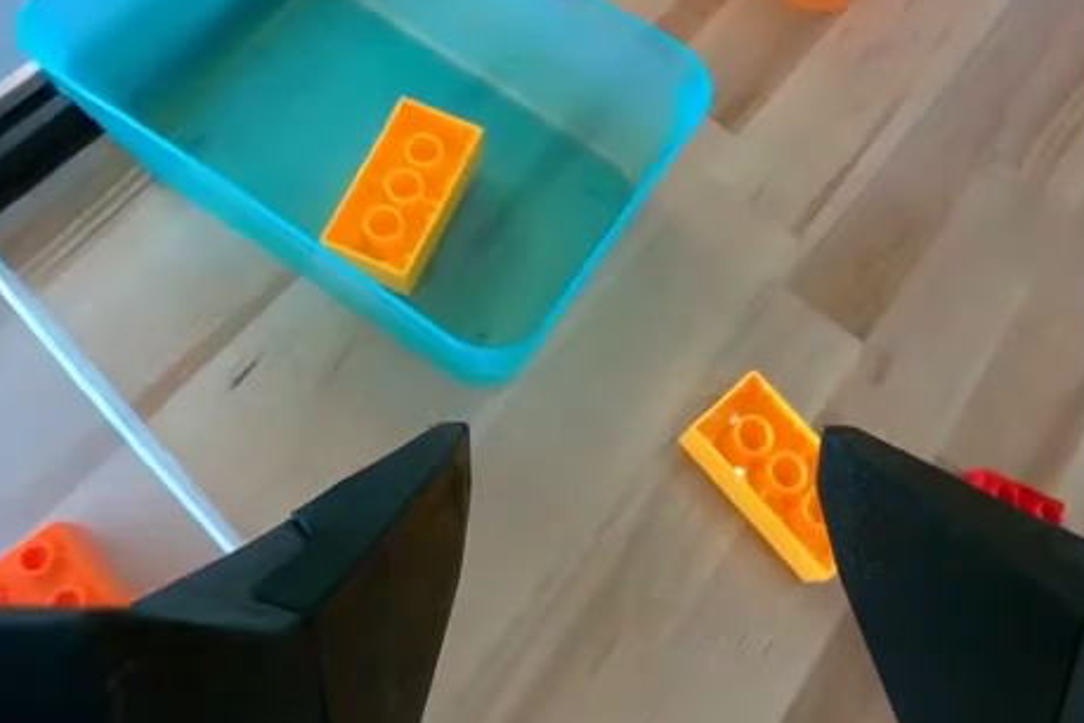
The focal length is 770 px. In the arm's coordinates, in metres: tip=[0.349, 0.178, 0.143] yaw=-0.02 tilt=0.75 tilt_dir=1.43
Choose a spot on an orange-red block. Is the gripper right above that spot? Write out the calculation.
Orange-red block: pixel (41, 568)
Going straight down, the gripper lands at: (567, 570)
Gap right in the image ≈ -0.148 m
Gap up in the image ≈ -0.004 m
Image right, in the arm's axes = (cos(yaw), sin(yaw)) = (cos(-0.02), sin(-0.02)) = (1.000, -0.020)
Image up, in the arm's axes = (-sin(yaw), cos(yaw)) = (0.020, 1.000)
Move = gap right × image right + gap up × image up = -0.148 × (1.000, -0.020) + (-0.004) × (0.020, 1.000) = (-0.148, -0.001) m
New position = tip + move = (0.349, 0.178) + (-0.148, -0.001) = (0.201, 0.177) m
Distance to move = √((-0.148)² + (-0.001)²) = 0.148 m
Lined up (within 0.02 m)? 0.148 ≥ 0.02, so no
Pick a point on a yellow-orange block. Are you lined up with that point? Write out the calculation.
Yellow-orange block: pixel (768, 466)
Going straight down, the gripper lands at: (567, 570)
Gap right in the image ≈ 0.064 m
Gap up in the image ≈ 0.031 m
Image right, in the arm's axes = (cos(yaw), sin(yaw)) = (cos(-0.02), sin(-0.02)) = (1.000, -0.020)
Image up, in the arm's axes = (-sin(yaw), cos(yaw)) = (0.020, 1.000)
Move = gap right × image right + gap up × image up = 0.064 × (1.000, -0.020) + 0.031 × (0.020, 1.000) = (0.065, 0.030) m
New position = tip + move = (0.349, 0.178) + (0.065, 0.030) = (0.414, 0.208) m
Distance to move = √(0.065² + 0.030²) = 0.072 m
Lined up (within 0.02 m)? 0.072 ≥ 0.02, so no
